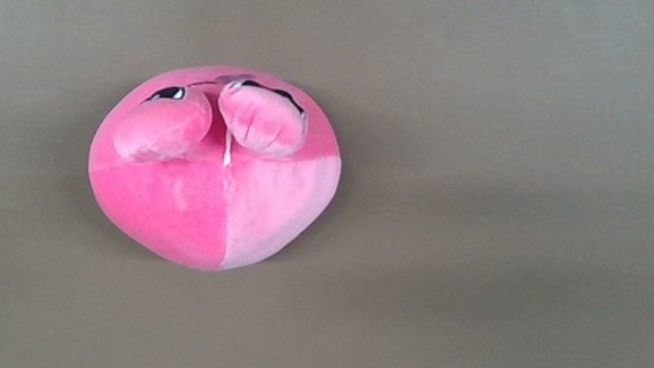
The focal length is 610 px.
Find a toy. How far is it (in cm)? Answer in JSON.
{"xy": [217, 160], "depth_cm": 38.9}
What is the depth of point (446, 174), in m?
0.539
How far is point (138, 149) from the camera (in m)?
0.352
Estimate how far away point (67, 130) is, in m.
0.526
